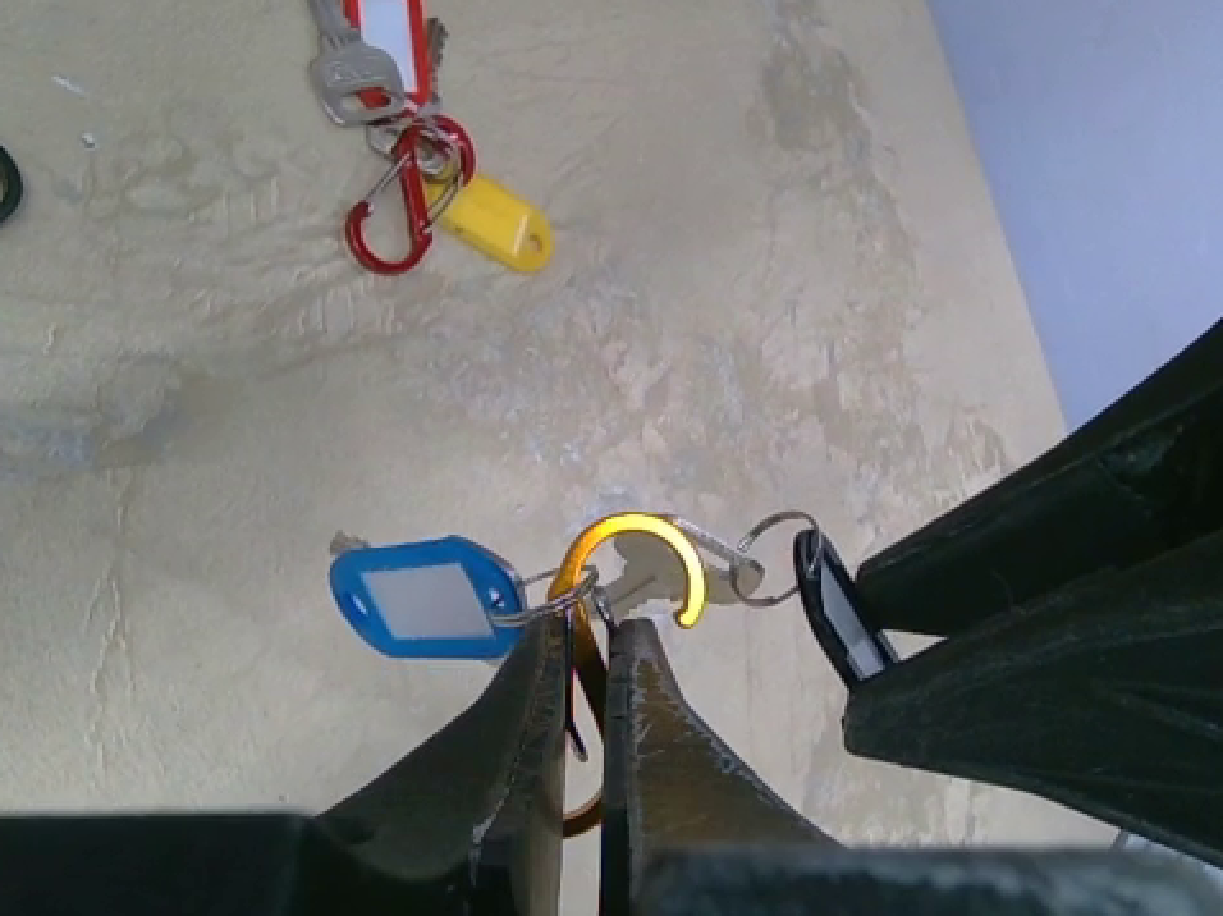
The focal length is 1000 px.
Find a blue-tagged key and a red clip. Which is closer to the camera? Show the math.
Blue-tagged key: at (423, 600), depth ≈ 16.8 cm
Red clip: at (436, 131), depth ≈ 27.7 cm
Depths: 16.8 < 27.7
Answer: blue-tagged key
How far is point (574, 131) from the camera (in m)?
0.332
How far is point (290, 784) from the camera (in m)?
0.232
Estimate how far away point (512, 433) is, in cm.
29.4
